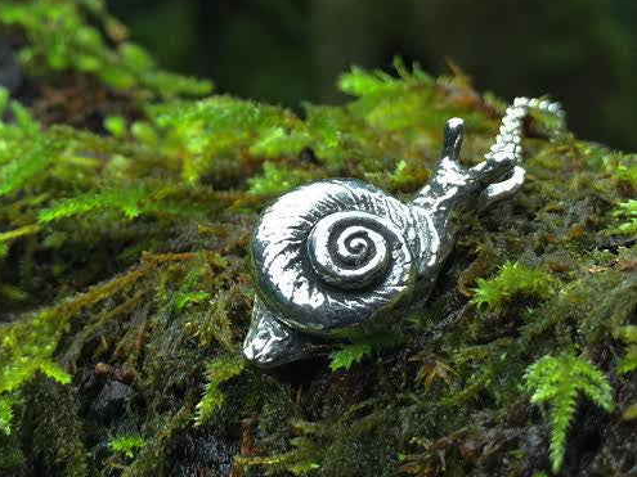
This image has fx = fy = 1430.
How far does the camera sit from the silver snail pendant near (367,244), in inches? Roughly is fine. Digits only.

4

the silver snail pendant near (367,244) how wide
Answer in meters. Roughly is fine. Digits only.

0.01

